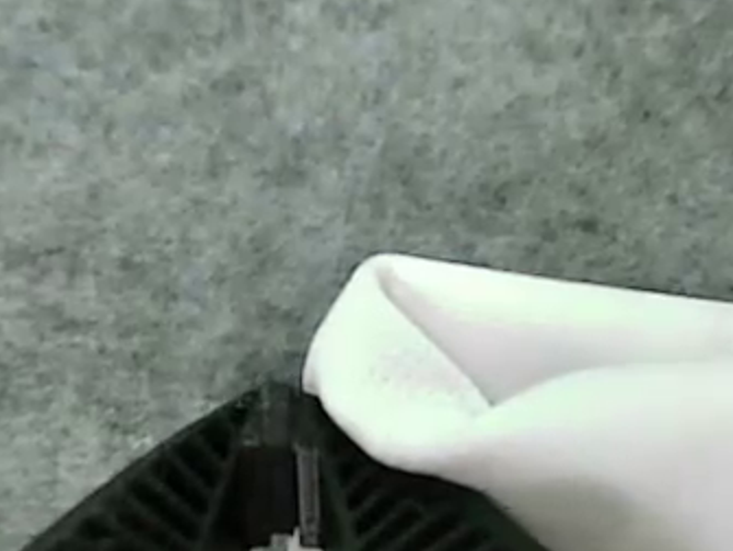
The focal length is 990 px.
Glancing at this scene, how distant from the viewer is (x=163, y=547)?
0.322ft

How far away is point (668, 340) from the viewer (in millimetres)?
112

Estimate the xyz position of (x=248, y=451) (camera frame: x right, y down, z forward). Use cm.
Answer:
(-1.3, 2.0, 11.0)

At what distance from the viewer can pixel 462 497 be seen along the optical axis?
0.104m

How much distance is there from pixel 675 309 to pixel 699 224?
1.0cm

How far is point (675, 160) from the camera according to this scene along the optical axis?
0.361 ft

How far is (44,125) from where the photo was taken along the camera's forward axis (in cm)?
10.5

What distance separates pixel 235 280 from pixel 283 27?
0.029m

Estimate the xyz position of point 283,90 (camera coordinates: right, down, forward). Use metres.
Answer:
(-0.009, -0.020, 0.105)

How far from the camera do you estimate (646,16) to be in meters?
0.104

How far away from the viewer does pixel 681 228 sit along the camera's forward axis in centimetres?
11.3

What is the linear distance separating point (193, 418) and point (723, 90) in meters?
0.070

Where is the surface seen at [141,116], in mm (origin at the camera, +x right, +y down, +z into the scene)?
(-24, -17, 105)

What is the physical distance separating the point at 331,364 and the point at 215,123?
2.9cm

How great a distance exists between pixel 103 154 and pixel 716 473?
75mm

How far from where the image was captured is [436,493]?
0.105 metres

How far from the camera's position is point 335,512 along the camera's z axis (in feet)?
0.337
